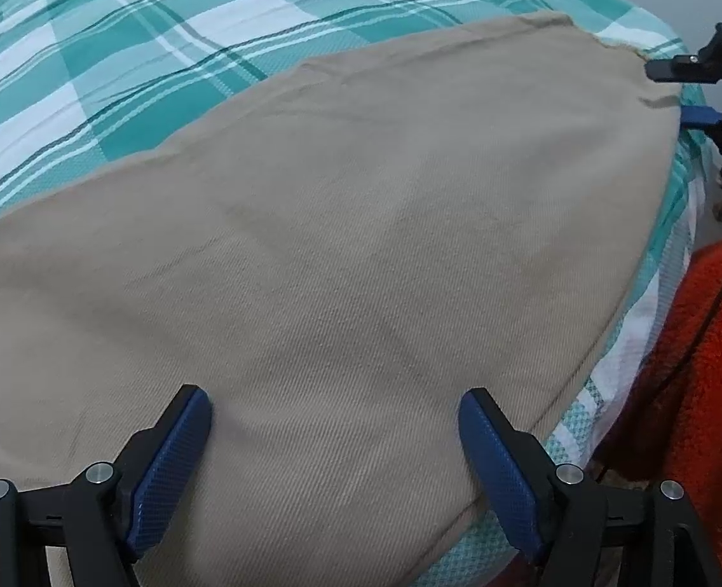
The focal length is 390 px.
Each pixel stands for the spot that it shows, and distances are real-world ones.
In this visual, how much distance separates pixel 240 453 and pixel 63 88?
28.4 cm

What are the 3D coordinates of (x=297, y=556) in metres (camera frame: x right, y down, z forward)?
(-0.016, 0.071, 0.087)

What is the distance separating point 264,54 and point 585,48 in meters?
0.249

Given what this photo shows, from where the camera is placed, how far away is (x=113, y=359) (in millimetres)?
113

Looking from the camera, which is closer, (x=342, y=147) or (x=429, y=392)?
(x=429, y=392)

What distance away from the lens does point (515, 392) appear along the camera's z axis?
0.365 ft

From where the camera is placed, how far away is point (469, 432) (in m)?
0.101

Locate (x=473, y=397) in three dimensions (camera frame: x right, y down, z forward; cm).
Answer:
(3.1, 2.9, 10.4)

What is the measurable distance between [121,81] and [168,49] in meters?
0.043

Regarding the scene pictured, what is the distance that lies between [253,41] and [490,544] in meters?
0.299

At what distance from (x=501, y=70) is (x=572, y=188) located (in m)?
0.103

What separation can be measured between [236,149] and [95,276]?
8.0 cm

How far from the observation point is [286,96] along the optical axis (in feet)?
0.569

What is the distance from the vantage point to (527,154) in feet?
0.520

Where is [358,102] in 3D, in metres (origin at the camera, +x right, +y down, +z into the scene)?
(0.000, -0.092, 0.174)

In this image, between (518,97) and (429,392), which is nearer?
(429,392)

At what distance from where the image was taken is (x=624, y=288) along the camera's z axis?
0.432 ft

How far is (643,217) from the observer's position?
0.146m

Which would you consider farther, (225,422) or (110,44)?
(110,44)

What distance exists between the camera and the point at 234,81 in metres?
0.196

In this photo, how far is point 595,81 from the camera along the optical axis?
20.8cm

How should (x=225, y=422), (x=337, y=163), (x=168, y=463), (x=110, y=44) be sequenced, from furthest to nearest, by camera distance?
(x=110, y=44) → (x=337, y=163) → (x=225, y=422) → (x=168, y=463)

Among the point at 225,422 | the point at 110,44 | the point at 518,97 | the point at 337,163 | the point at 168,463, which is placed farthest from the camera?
the point at 110,44
